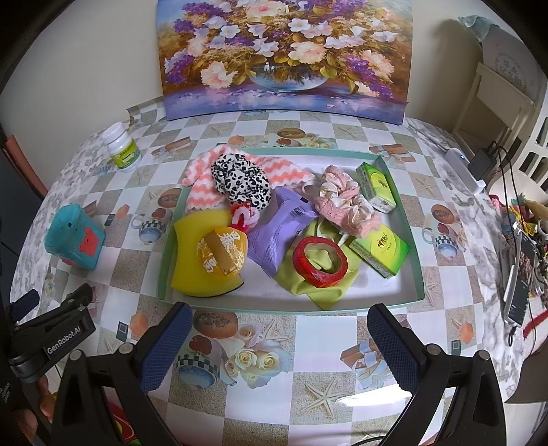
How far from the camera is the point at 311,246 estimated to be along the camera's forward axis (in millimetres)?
216

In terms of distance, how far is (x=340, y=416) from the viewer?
0.509 ft

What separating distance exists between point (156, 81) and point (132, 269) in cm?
56.7

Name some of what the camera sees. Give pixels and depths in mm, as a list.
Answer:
- tray (409, 239): 223 mm

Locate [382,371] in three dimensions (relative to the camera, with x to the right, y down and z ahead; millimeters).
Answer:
(113, 139, 176)

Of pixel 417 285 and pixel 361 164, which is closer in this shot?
pixel 417 285

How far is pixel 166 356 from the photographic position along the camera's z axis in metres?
0.072

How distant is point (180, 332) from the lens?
3.42 inches

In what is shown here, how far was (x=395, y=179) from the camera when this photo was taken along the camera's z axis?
30.3cm

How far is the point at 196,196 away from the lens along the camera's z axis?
259 millimetres

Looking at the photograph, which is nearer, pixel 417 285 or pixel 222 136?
pixel 417 285

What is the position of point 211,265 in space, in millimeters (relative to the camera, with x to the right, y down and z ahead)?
(-62, 22, 189)

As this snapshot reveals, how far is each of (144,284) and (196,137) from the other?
306 millimetres

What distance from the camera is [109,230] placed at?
0.274m

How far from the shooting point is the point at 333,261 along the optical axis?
0.220 metres

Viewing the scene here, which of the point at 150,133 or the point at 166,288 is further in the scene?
the point at 150,133

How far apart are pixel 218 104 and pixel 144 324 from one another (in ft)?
1.532

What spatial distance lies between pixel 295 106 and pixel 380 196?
0.309 m
